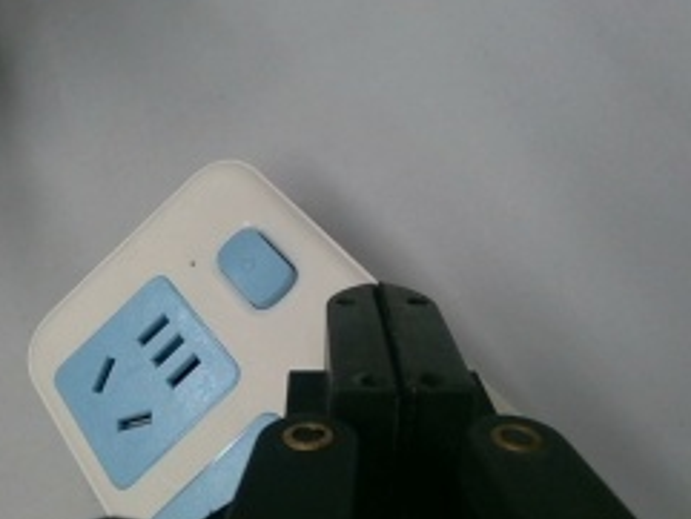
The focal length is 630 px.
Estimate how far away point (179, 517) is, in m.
0.116
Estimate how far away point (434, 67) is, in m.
0.171
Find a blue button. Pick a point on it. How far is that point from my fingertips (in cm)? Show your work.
Where the fingertips would meet: at (360, 325), depth ≈ 11.2 cm
Blue button: at (259, 265), depth ≈ 12.9 cm
Ahead = object depth - fingertip depth = 12.9 - 11.2 = 1.7 cm
Right of the fingertips ≈ -2.0 cm
Down from the fingertips ≈ -1.2 cm
Straight-line distance = √(ahead² + right² + down²) = √(1.7² + (-2.0)² + (-1.2)²) = 2.9 cm
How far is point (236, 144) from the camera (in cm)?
18.5
